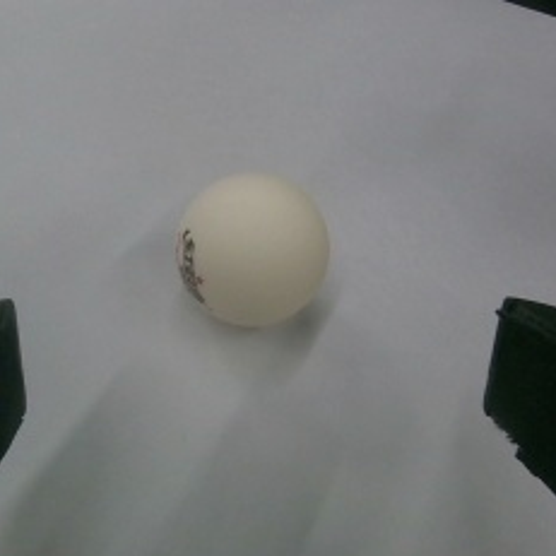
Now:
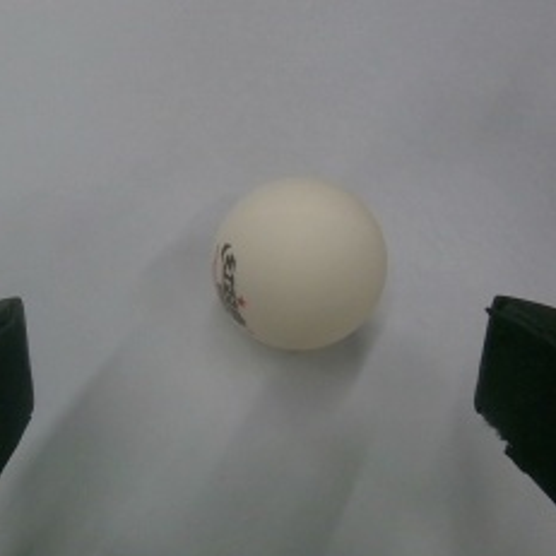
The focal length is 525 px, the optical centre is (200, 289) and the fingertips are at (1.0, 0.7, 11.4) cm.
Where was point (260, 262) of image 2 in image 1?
[218, 248]
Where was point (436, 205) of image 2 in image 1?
[384, 206]
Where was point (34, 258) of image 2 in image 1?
[18, 259]
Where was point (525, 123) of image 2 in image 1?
[466, 136]
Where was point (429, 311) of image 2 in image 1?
[376, 298]
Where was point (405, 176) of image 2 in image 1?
[356, 181]
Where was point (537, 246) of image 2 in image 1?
[475, 242]
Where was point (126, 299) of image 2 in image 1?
[100, 289]
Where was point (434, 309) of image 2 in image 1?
[380, 296]
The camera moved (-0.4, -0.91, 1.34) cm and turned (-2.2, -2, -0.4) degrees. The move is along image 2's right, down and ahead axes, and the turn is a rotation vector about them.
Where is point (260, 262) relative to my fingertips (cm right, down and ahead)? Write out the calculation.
Match in image 1: (218, 248)
Lens distortion: small
Corrected for the turn = (218, 248) rotated by (2.2, 2, 0.4) degrees = (237, 228)
Shift in y = 228 − 262 = -34 px
Pixels from centre = 228 − 289 = -61 px
Depth = (focal length × move down − pixels from centre × move ahead) ÷ shift = (525 × (-0.91) − (-61) × 1.34) ÷ (-34) = (-477.75 − (-81.74)) ÷ (-34) = -396.01 ÷ (-34) = 11.6 cm
Right of the camera = (x − centre x) × depth ÷ focal length = (260 − 200) × 11.6 ÷ 525 = 1.3 cm
Down from the camera = (y − centre y) × depth ÷ focal length = (262 − 289) × 11.6 ÷ 525 = -0.6 cm
Offset = (right, down, depth) − fingertips = (1.3, -0.6, 11.6) − (1.0, 0.7, 11.4) = (0.3, -1.3, 0.2) cm
Between the fingers? maybe
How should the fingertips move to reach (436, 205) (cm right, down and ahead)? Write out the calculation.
Match in image 1: (384, 206)
Lens distortion: small
Corrected for the turn = (384, 206) rotated by (2.2, 2, 0.4) degrees = (407, 185)
Shift in x = 407 − 436 = -29 px
Pixels from centre = 407 − 200 = 207 px
Depth = (focal length × move right − pixels from centre × move ahead) ÷ shift = (525 × (-0.4) − 207 × 1.34) ÷ (-29) = (-210 − 277.38) ÷ (-29) = -487.38 ÷ (-29) = 16.8 cm
Right of the camera = (x − centre x) × depth ÷ focal length = (436 − 200) × 16.8 ÷ 525 = 7.6 cm
Down from the camera = (y − centre y) × depth ÷ focal length = (205 − 289) × 16.8 ÷ 525 = -2.7 cm
Offset = (right, down, depth) − fingertips = (7.6, -2.7, 16.8) − (1.0, 0.7, 11.4) = (6.6, -3.4, 5.4) cm
Between the fingers? no
